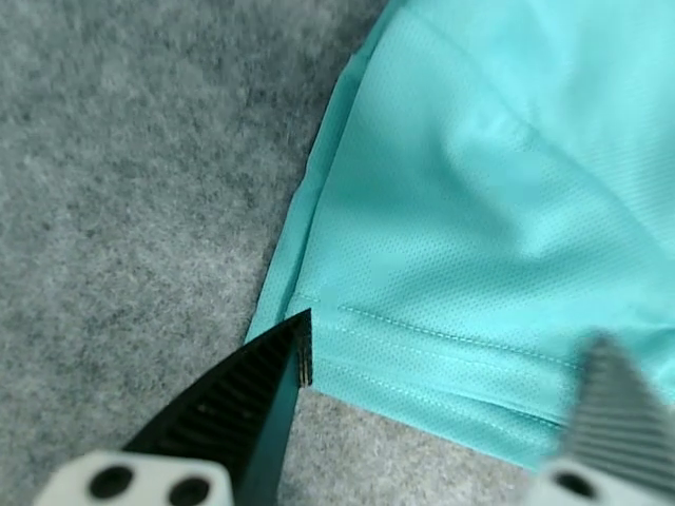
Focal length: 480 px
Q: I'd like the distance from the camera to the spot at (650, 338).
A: Its depth is about 6.1 inches.
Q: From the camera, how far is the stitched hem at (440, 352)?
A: About 5.9 inches from the camera.
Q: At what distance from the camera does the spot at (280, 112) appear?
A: It's roughly 5.5 inches from the lens.
